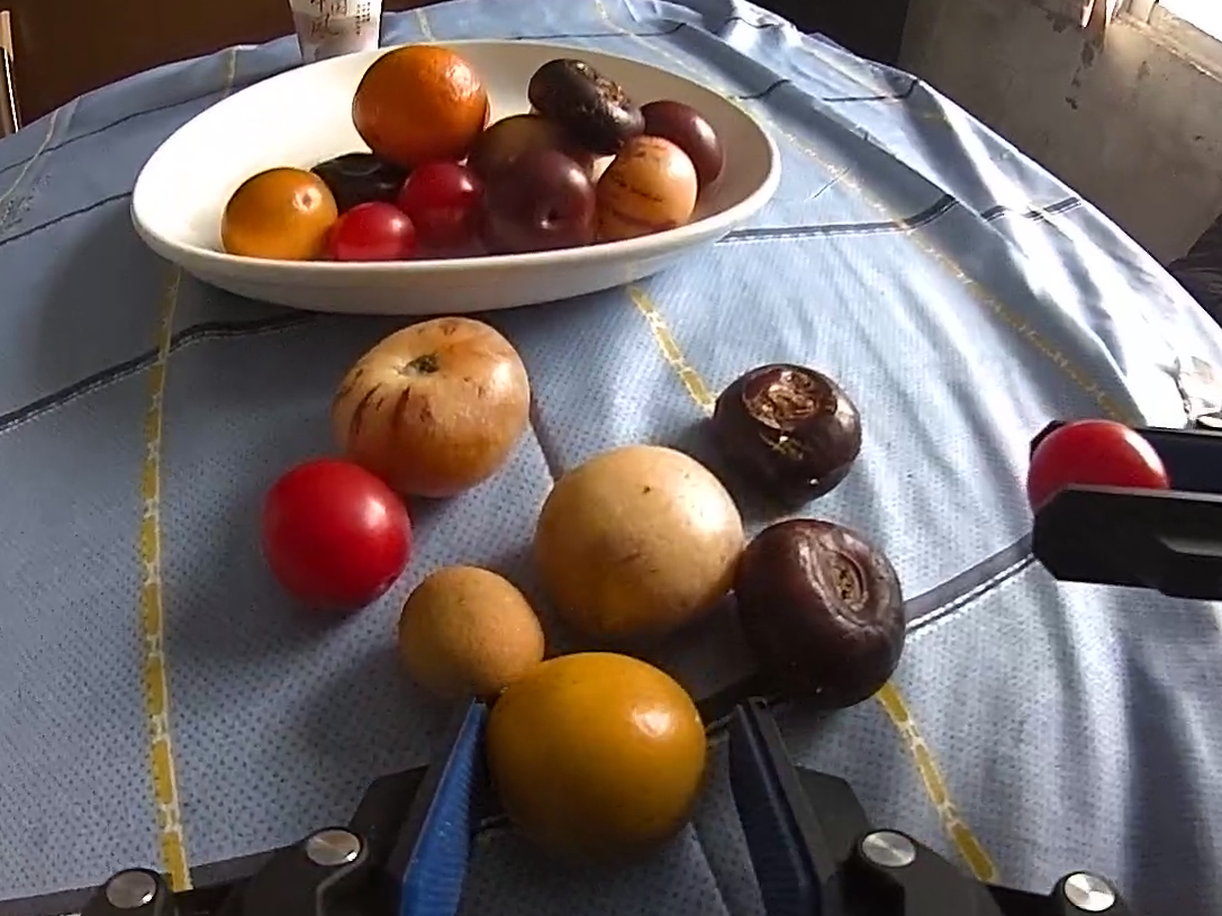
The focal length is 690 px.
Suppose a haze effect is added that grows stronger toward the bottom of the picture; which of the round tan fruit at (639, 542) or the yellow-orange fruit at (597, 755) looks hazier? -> the yellow-orange fruit
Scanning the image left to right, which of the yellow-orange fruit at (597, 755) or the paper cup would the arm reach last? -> the yellow-orange fruit
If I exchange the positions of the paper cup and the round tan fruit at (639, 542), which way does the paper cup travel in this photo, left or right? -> right
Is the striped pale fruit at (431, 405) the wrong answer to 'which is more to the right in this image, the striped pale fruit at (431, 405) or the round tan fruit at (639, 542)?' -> yes
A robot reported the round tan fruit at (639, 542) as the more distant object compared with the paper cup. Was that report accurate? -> no
